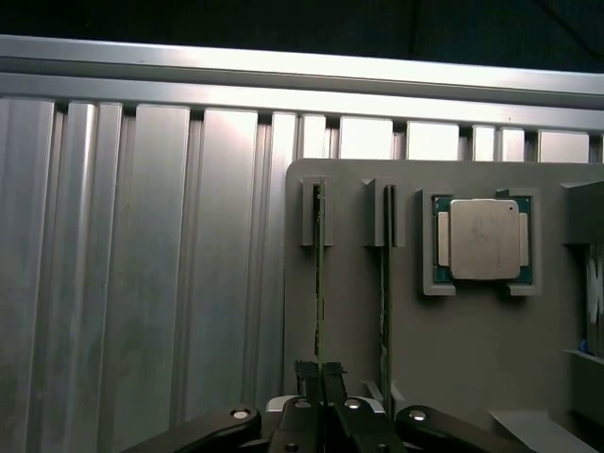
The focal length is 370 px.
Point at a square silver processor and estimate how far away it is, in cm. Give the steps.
Location: (485, 226)
Endpoints: (485, 199), (485, 279)
Apparent size = 279 - 199 = 80 px
Real size ~ 4.3 cm
Depth = focal length * real size / apparent size = 370 * 4.3 / 80 = 19.9 cm
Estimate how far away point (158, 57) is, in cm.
21.6
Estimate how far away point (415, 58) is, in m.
1.081
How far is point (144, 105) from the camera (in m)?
0.217
